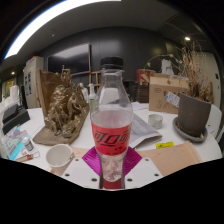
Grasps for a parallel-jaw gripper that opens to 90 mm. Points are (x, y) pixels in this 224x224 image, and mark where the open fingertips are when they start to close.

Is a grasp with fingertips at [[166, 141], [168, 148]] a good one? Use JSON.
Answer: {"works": true}

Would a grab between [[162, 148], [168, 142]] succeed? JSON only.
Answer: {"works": false, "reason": "slips"}

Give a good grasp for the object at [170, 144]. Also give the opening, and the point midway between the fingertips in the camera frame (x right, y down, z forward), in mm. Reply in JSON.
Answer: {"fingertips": [[165, 140], [165, 151]], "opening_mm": 72, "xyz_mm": [218, 140, 293]}

